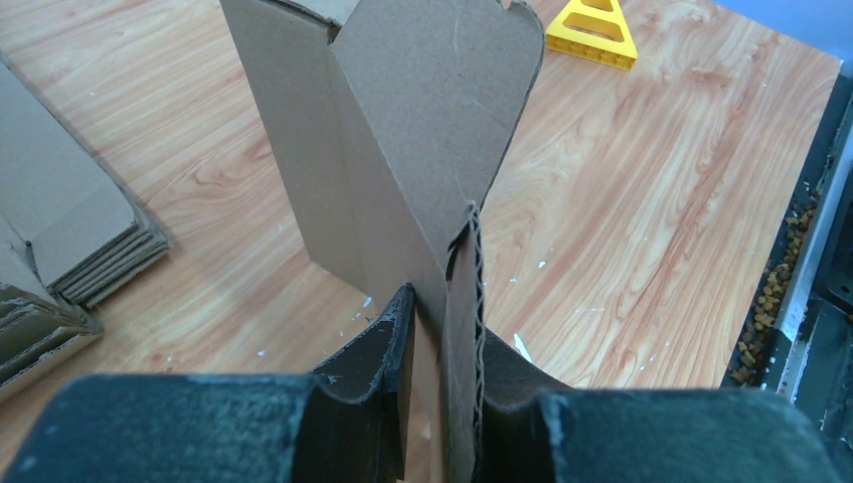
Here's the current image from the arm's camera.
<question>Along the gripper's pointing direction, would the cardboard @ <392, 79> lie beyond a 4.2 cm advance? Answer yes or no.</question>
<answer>No</answer>
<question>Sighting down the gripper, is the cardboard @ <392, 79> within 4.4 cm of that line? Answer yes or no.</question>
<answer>No</answer>
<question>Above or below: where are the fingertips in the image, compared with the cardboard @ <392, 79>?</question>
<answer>Below</answer>
